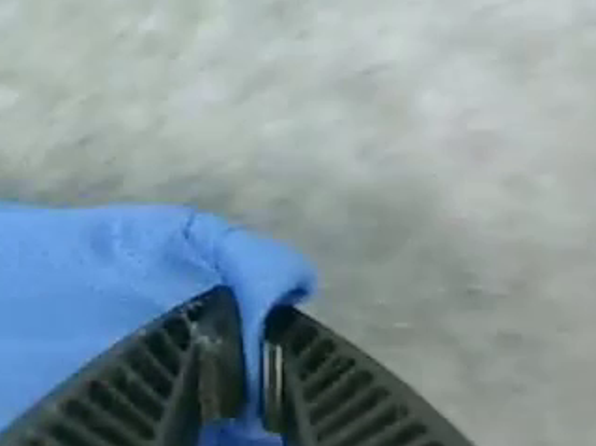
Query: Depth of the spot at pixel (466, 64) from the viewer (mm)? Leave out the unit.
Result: 224
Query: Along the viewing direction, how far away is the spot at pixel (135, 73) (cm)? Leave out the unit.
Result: 21.1
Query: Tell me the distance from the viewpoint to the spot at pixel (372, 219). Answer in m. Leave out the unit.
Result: 0.224
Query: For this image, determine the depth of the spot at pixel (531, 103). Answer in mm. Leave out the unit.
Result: 228
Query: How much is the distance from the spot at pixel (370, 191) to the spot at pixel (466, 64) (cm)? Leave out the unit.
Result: 4.3
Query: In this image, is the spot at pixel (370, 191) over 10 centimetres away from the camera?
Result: Yes
